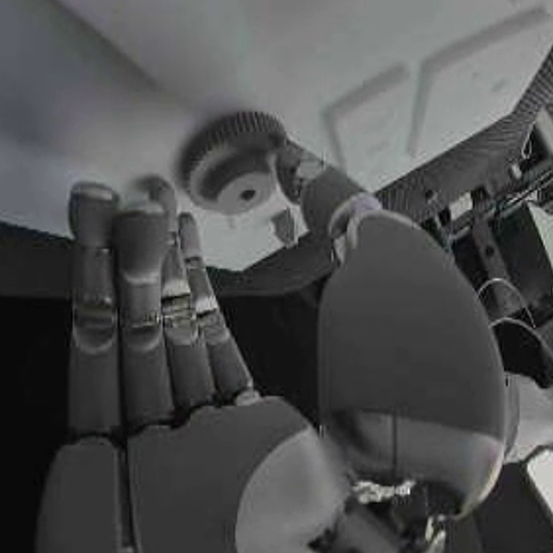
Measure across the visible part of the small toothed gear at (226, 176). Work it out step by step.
True size ≈ 5.1 cm
Edges: (219, 213), (241, 112)
Size in pixels = √((241 - 219)² + (213 - 112)²) = 103 px
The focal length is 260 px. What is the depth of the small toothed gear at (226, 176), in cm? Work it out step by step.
Distance = focal length × true size / size in pixels = 260 × 5.1 / 103 = 12.9 cm
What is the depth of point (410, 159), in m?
0.230
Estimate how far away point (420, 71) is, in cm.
12.4
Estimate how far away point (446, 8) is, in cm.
8.7
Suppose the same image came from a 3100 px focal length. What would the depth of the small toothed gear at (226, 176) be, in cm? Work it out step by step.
Distance = focal length × true size / size in pixels = 3100 × 5.1 / 103 = 153.5 cm
